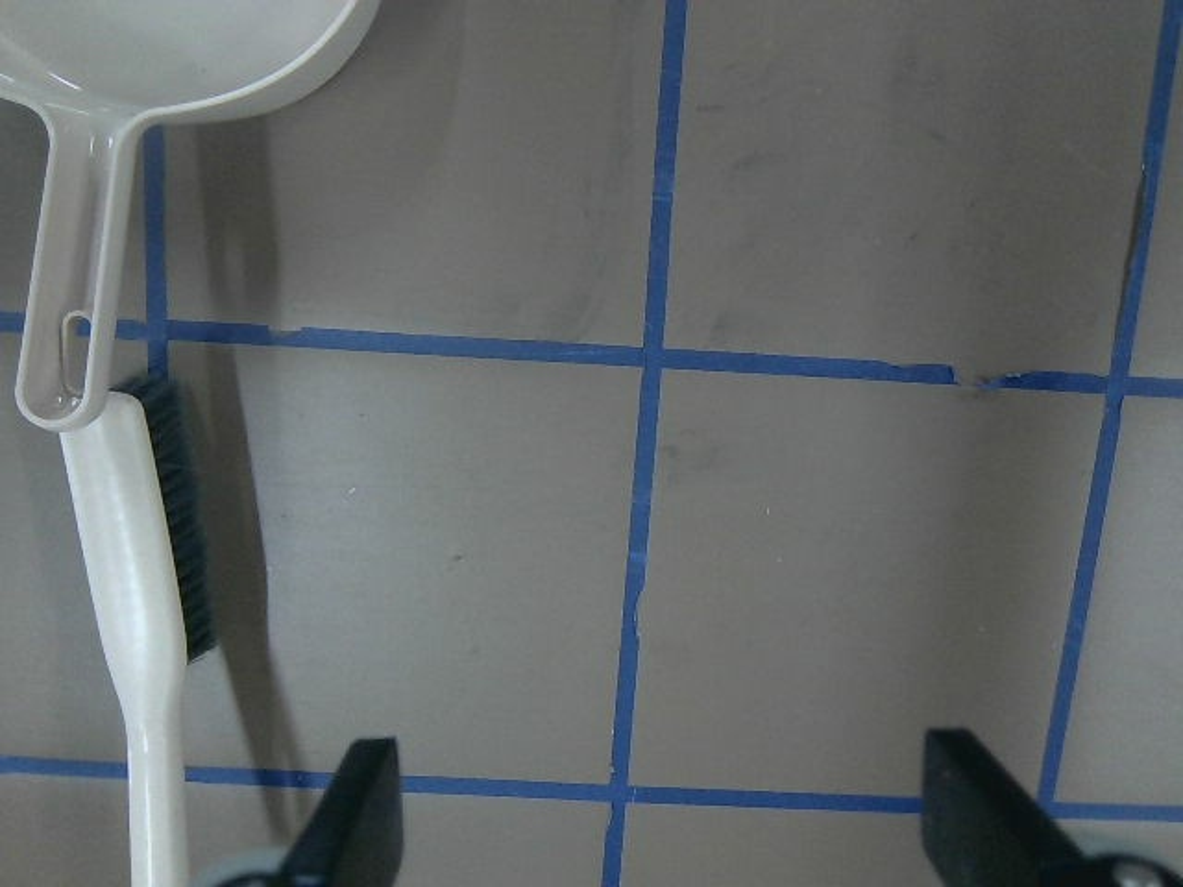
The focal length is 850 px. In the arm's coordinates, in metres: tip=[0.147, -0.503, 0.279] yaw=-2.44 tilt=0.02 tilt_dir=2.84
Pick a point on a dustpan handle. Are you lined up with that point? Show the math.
Dustpan handle: pixel (63, 370)
Where the gripper would land: (613, 495)
Offset right in the picture ≈ -0.227 m
Offset up in the picture ≈ 0.070 m
Picture right, in the arm's axes = (cos(yaw), sin(yaw)) = (cos(-2.44), sin(-2.44)) = (-0.764, -0.645)
Picture up, in the arm's axes = (-sin(yaw), cos(yaw)) = (0.645, -0.764)
Move = offset right × picture right + offset up × picture up = -0.227 × (-0.764, -0.645) + 0.070 × (0.645, -0.764) = (0.219, 0.093) m
Target = tip + move = (0.147, -0.503) + (0.219, 0.093) = (0.366, -0.410) m
Distance to move = √(0.219² + 0.093²) = 0.238 m
Lined up (within 0.02 m)? 0.238 ≥ 0.02, so no
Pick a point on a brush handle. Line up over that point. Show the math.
Brush handle: pixel (108, 453)
Where the gripper would land: (613, 495)
Offset right in the picture ≈ -0.224 m
Offset up in the picture ≈ 0.032 m
Picture right, in the arm's axes = (cos(yaw), sin(yaw)) = (cos(-2.44), sin(-2.44)) = (-0.764, -0.645)
Picture up, in the arm's axes = (-sin(yaw), cos(yaw)) = (0.645, -0.764)
Move = offset right × picture right + offset up × picture up = -0.224 × (-0.764, -0.645) + 0.032 × (0.645, -0.764) = (0.192, 0.120) m
Target = tip + move = (0.147, -0.503) + (0.192, 0.120) = (0.339, -0.383) m
Distance to move = √(0.192² + 0.120²) = 0.226 m
Lined up to begin with (within 0.02 m)? 0.226 ≥ 0.02, so no
